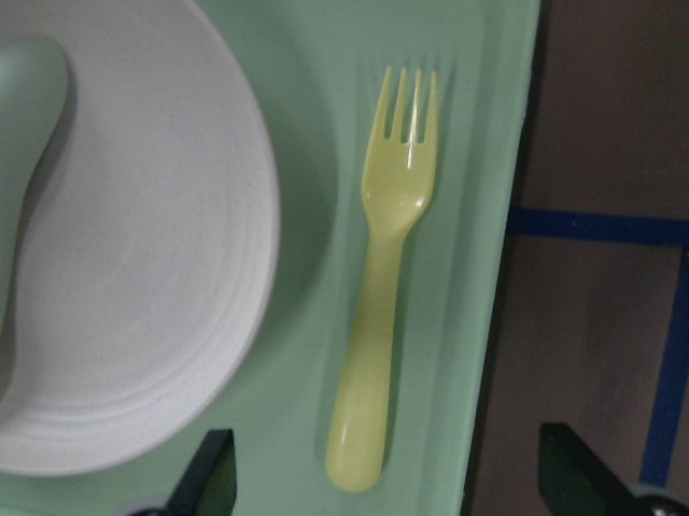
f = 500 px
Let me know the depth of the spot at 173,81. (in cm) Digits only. 18.0
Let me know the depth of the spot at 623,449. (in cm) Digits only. 18.8
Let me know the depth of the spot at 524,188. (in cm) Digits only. 17.9
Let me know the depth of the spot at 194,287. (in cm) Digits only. 19.4
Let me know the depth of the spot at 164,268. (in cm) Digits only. 19.5
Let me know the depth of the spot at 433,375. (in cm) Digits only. 19.1
